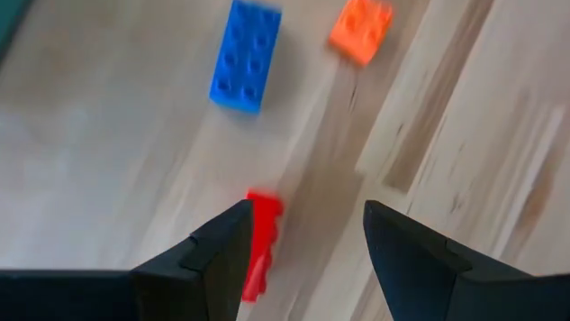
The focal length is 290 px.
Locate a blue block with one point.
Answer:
(246,54)

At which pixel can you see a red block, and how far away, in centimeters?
[260, 243], 17.2 centimeters

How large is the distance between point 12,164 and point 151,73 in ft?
0.343

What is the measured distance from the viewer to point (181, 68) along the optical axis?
0.633 ft

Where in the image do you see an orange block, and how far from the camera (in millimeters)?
(361,31), 183 millimeters

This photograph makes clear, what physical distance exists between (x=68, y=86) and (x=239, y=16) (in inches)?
4.66

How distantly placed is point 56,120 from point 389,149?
0.728ft

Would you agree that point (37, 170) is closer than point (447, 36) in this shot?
Yes

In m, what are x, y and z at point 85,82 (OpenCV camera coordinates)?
(-0.128, -0.050, 0.188)

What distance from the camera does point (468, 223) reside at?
0.211 meters

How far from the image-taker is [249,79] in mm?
178

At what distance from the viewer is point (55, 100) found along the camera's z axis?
0.186 m

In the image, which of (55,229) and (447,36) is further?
(447,36)

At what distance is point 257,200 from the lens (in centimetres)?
18.3

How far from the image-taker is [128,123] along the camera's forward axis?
0.190 meters

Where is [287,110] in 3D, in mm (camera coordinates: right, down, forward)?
(2, -34, 199)

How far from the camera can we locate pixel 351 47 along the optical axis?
19.1 cm

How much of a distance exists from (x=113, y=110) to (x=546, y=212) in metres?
0.319

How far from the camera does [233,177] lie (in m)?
0.196

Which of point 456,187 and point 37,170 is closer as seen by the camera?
point 37,170
